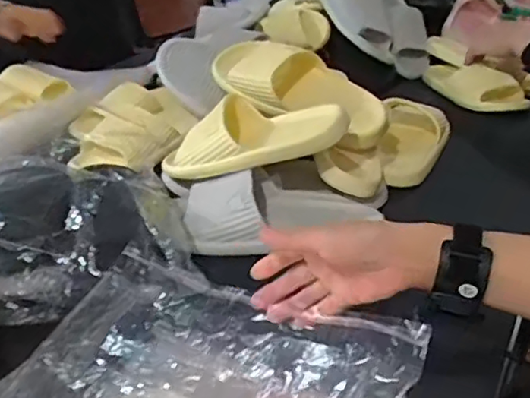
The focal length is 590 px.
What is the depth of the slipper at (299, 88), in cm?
78.3
